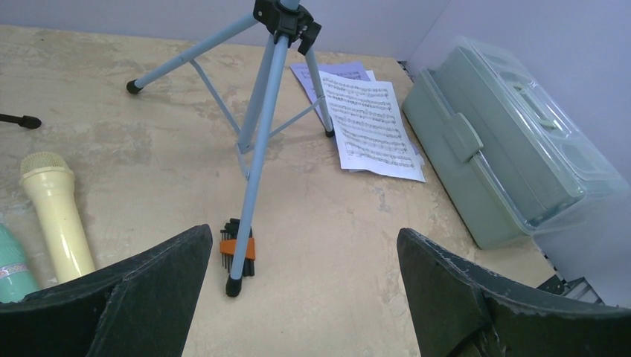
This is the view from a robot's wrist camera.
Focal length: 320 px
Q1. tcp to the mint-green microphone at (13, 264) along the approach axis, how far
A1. 6.5 cm

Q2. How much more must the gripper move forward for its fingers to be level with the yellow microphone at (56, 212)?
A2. 12.5 cm

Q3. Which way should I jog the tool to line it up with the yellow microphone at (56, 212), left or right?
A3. Left

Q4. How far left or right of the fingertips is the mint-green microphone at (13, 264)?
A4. 29.1 cm to the left

